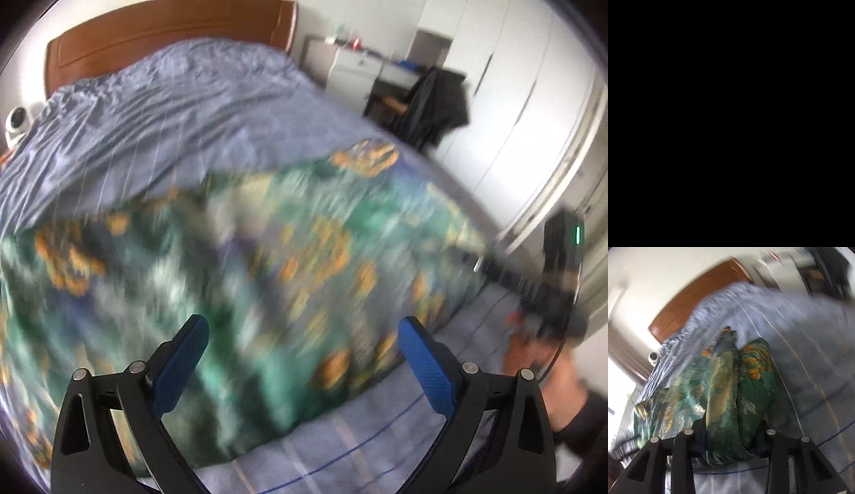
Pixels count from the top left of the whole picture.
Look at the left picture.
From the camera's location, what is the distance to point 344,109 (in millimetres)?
749

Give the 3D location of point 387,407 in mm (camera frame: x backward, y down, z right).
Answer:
(-168, 141, 76)

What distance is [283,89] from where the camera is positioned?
31.46 inches

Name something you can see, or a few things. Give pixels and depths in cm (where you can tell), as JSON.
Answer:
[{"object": "blue checked bed cover", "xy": [159, 111], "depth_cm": 53.0}, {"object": "wooden headboard", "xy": [159, 34]}]

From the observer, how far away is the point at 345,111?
0.737 meters

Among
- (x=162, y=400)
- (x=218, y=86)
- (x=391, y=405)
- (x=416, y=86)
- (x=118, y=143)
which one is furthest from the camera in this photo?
(x=416, y=86)

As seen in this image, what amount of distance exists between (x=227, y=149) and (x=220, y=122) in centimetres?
14.8

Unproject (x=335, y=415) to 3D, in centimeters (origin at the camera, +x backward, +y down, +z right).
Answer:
(-15.9, 13.7, 2.7)

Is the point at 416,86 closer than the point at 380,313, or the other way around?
the point at 380,313

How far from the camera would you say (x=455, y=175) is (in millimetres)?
1815

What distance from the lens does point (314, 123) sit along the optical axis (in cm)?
58.4

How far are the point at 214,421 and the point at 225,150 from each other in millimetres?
444

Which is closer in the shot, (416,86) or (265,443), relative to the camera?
(265,443)

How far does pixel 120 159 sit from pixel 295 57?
5.914ft

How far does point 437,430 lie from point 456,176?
2307 millimetres

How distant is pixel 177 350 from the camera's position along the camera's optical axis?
0.078m

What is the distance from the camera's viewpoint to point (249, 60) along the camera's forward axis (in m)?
0.918

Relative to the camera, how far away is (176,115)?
511 millimetres
